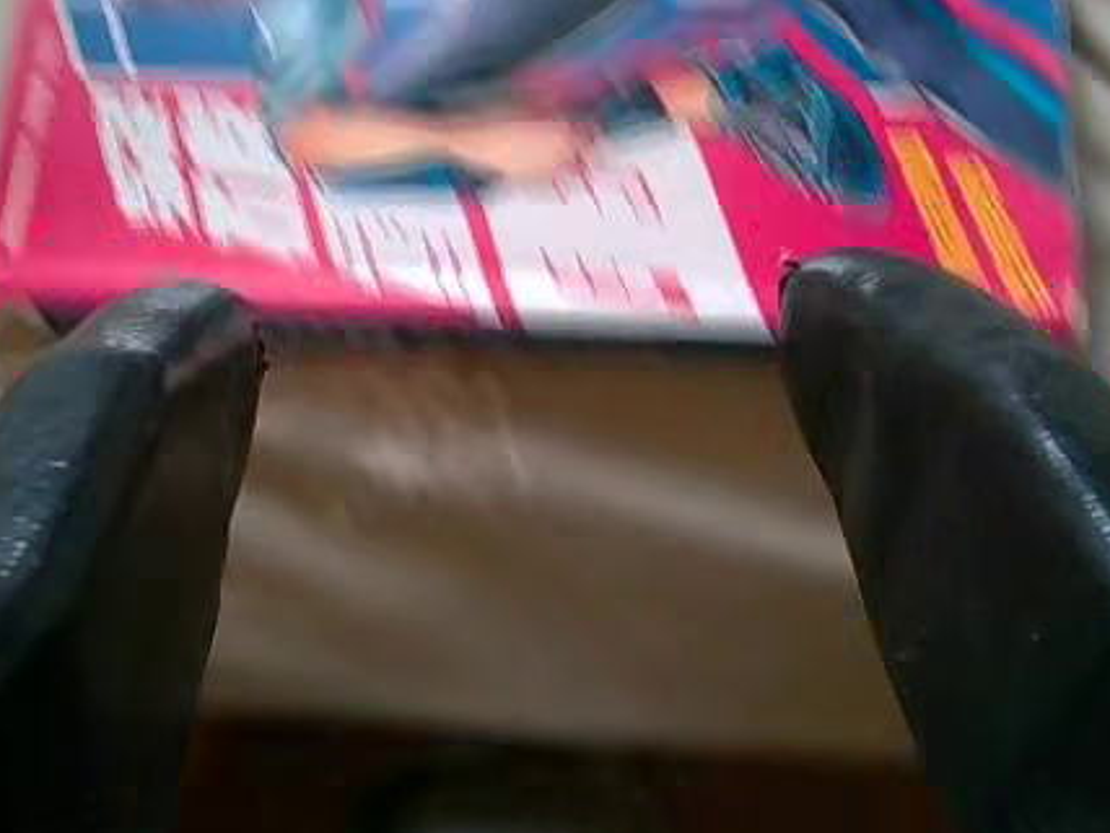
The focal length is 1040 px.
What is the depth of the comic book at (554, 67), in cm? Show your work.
Real span ≈ 20.6 cm
Edges: (9, 67), (1064, 67)
Apparent span = 1064 - 9 = 1055 px
Distance = focal length × real span / apparent span = 1040 × 20.6 / 1055 = 20.3 cm
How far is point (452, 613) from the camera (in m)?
0.191
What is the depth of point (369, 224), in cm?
19.4
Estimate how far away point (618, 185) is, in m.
0.187
